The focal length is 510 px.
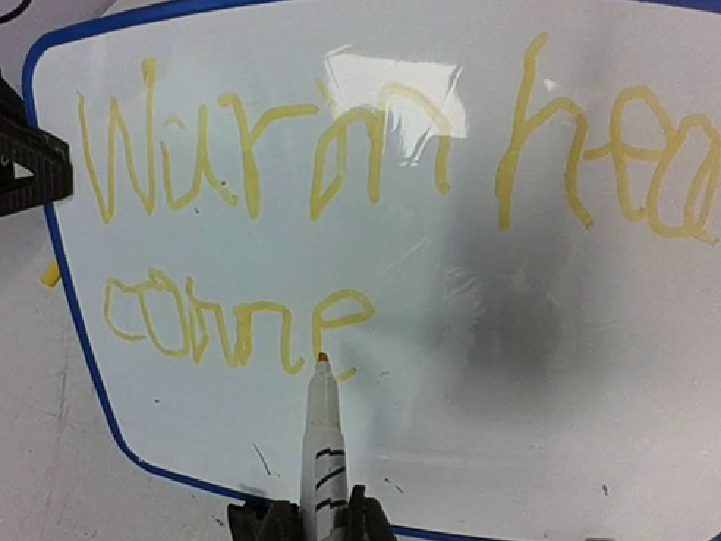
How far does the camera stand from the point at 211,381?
0.192 metres

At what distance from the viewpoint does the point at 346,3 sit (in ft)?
0.402

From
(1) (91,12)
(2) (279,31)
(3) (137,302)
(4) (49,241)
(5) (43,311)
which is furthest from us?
(1) (91,12)

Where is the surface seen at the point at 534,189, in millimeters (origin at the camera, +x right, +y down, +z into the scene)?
(48, -22, 132)

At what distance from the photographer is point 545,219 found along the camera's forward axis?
0.134 metres

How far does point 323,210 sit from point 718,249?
0.120 metres

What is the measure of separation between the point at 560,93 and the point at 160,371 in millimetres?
181

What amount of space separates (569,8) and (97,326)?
8.28 inches

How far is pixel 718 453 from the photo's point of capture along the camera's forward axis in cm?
14.7

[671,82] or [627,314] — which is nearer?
[671,82]

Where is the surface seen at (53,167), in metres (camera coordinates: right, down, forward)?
(-0.115, -0.039, 0.163)

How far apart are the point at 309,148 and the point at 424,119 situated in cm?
3.4

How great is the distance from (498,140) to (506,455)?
11.0 cm

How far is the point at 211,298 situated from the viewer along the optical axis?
17.5 cm

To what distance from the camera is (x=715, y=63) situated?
0.103 meters

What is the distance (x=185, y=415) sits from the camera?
0.206 metres

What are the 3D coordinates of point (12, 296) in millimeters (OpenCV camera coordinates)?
(-285, 22, 346)

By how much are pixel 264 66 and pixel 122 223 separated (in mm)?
82

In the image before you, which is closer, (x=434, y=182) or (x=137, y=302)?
(x=434, y=182)

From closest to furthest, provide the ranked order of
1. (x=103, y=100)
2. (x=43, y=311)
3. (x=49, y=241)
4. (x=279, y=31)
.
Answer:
(x=279, y=31) → (x=103, y=100) → (x=43, y=311) → (x=49, y=241)

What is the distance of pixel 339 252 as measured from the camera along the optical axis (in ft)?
0.508

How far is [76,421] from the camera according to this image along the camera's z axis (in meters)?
0.280
